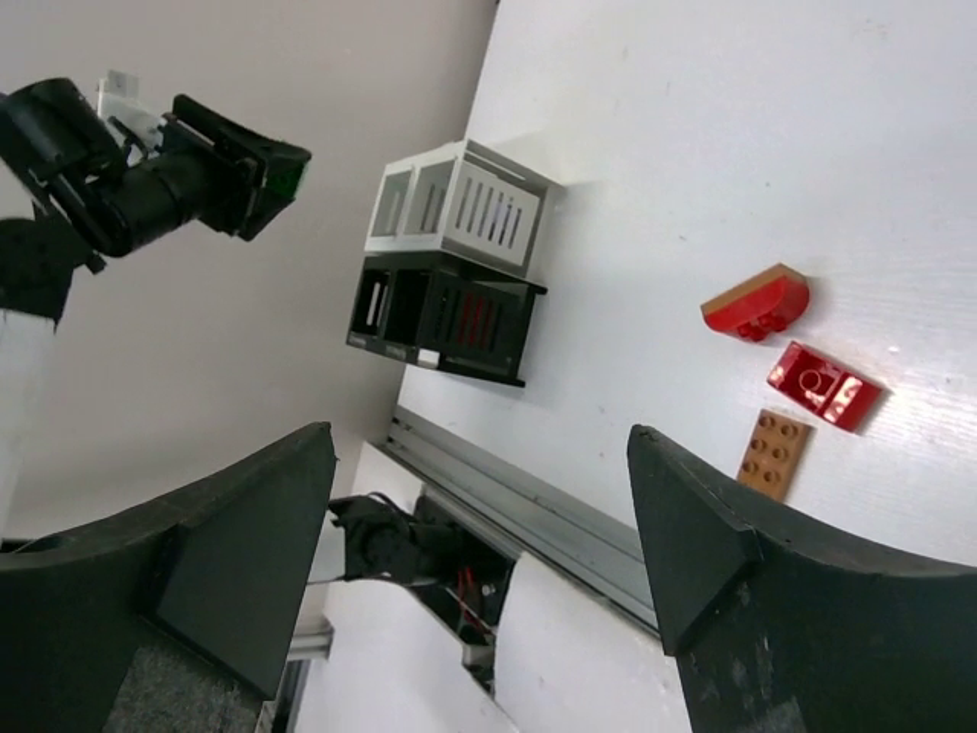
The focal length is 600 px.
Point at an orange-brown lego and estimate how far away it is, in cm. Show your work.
Pixel: (779, 439)
Edges: (749, 446), (797, 464)
Apparent size = √((797 − 749)² + (464 − 446)²) = 51 px
Physical size ≈ 3.1 cm
Depth = focal length × physical size ÷ apparent size = 600 × 3.1 ÷ 51 = 36.5 cm
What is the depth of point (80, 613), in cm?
6.2
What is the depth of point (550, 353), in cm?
60.0
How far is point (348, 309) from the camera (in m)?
0.849
